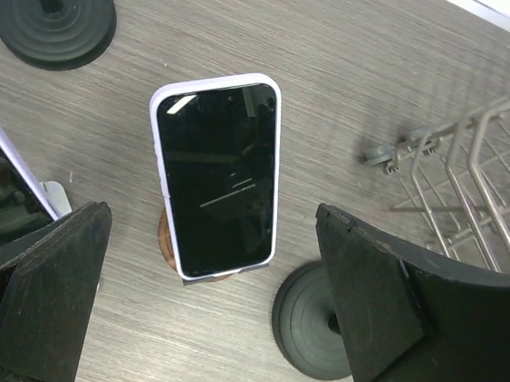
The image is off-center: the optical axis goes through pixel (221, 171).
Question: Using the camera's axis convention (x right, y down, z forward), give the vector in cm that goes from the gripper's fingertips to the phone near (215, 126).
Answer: (0.0, -4.4, 5.5)

